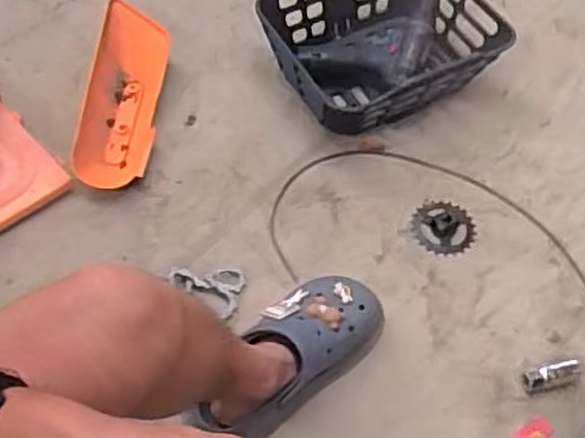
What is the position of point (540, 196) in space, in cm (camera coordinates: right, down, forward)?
(35.6, -3.3, 107.0)

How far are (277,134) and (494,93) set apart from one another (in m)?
0.351

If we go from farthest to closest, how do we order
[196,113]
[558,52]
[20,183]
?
[558,52] > [196,113] > [20,183]

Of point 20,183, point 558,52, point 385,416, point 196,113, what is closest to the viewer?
point 385,416

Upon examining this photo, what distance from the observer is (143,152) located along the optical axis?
1.050m

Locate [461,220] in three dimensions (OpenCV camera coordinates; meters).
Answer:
(0.233, 0.002, 1.026)

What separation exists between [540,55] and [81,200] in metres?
0.770

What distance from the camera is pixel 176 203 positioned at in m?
1.018

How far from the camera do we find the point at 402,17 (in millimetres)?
1199

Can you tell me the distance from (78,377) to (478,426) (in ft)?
1.927

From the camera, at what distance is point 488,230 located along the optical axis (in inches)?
40.56

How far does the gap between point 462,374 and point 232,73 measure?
1.867ft

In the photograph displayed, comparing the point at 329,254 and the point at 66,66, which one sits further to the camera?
the point at 66,66

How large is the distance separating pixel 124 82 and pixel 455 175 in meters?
0.519

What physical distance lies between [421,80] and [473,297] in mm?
314

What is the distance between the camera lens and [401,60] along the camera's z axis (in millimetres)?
1118

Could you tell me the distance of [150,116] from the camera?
1.077 m

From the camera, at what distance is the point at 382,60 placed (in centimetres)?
112.1

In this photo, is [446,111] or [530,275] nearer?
[530,275]

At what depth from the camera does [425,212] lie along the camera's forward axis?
1.033 meters

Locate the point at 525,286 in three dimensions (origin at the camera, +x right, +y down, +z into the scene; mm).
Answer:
(308, 89, 987)

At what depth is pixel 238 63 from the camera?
1155mm

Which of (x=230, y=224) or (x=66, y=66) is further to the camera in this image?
(x=66, y=66)
